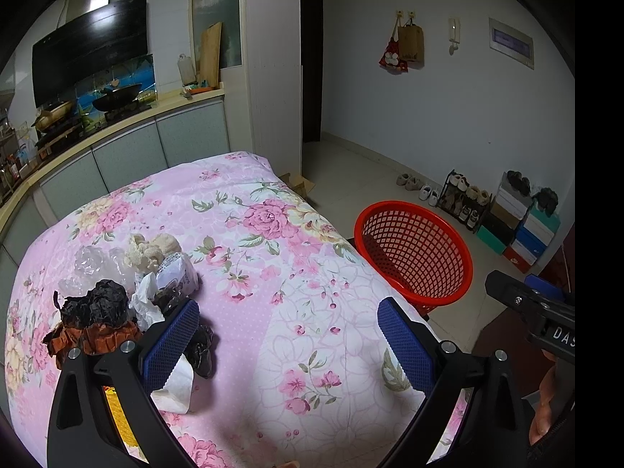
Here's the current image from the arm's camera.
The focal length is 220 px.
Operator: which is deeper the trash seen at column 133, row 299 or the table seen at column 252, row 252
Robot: the table
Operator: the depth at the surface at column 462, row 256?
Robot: 27.6cm
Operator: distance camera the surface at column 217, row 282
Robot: 23.0cm
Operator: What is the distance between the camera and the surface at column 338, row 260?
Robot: 24.2cm
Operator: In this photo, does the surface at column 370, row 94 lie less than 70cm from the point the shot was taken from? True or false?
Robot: false
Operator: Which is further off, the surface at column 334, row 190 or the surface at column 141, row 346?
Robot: the surface at column 334, row 190
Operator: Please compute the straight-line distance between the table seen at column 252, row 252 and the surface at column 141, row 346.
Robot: 19.9cm
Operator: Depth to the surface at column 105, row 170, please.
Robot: 78.7cm
